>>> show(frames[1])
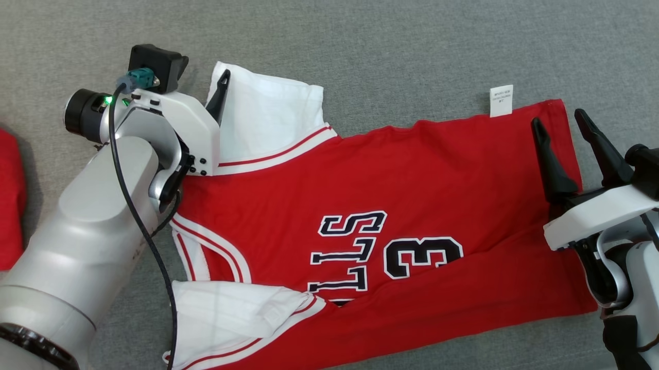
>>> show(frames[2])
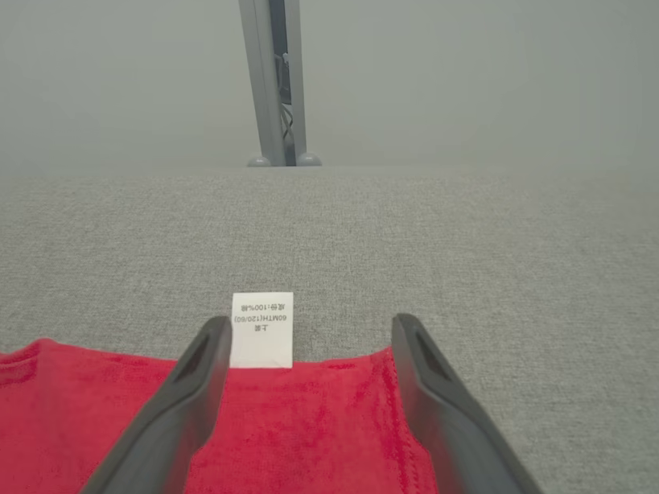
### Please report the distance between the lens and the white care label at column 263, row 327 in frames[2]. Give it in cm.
About 16.5 centimeters

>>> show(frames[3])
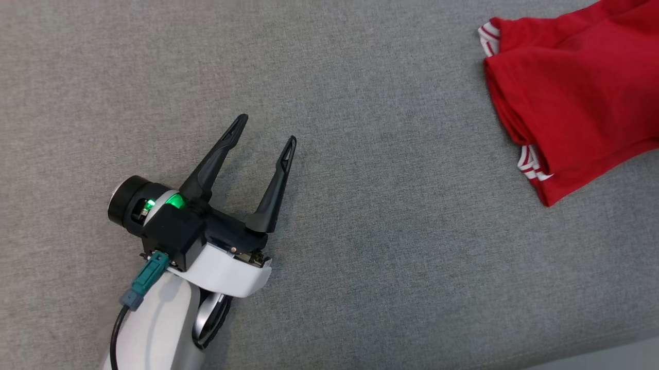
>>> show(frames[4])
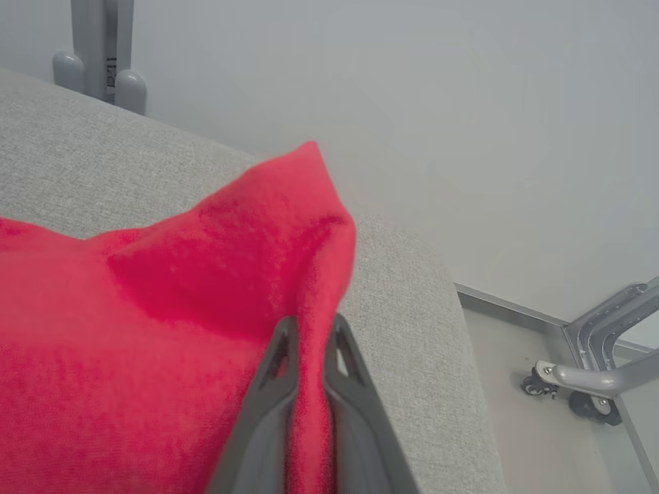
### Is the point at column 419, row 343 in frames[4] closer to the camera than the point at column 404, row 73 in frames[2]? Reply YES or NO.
YES

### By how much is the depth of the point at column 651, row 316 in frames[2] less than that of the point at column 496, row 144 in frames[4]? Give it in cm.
36.5 centimeters

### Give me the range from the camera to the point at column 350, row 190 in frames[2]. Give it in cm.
About 28.7 centimeters

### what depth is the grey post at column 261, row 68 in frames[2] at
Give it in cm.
About 55.0 centimeters

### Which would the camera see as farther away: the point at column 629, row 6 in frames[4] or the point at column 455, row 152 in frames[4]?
The point at column 455, row 152 in frames[4]

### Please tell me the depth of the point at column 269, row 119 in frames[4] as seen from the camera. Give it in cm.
About 55.0 centimeters

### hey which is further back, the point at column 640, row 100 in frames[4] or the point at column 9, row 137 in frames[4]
The point at column 640, row 100 in frames[4]

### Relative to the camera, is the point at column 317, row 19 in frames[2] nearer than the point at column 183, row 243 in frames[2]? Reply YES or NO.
NO

